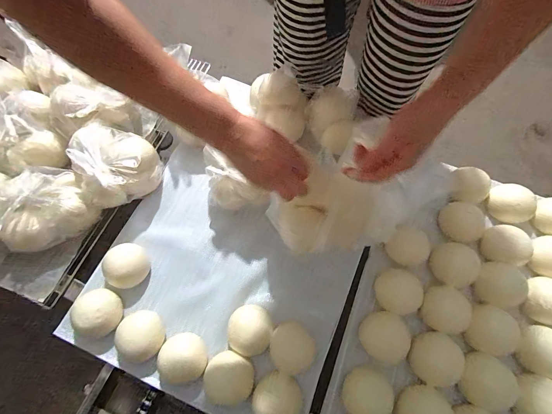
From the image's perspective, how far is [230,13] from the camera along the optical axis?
1641mm

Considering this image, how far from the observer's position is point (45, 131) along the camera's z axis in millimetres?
642

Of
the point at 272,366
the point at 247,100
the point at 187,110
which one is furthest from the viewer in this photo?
the point at 247,100

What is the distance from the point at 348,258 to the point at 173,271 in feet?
1.209

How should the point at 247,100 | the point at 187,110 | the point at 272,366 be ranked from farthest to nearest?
the point at 247,100 > the point at 272,366 > the point at 187,110

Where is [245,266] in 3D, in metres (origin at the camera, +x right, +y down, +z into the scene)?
(-0.063, 0.124, 0.600)

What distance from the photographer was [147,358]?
0.529m

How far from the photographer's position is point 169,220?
64.6cm

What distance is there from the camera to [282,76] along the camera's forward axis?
0.628m

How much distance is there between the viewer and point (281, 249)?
0.599m

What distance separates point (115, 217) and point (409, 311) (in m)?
0.657

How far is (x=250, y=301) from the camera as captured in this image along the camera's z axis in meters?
0.574

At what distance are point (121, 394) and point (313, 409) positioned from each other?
0.374 metres

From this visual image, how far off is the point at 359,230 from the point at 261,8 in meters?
1.665

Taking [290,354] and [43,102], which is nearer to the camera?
[290,354]

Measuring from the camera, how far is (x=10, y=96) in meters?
0.634

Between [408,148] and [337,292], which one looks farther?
[337,292]

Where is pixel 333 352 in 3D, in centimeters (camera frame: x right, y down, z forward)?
(11.2, 28.0, 55.3)

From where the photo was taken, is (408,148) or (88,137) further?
(88,137)

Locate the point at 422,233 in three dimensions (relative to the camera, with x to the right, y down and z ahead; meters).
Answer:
(0.311, 0.056, 0.608)

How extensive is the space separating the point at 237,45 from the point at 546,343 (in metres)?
1.789

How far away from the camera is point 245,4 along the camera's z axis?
1.653 metres

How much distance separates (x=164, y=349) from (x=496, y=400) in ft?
2.014
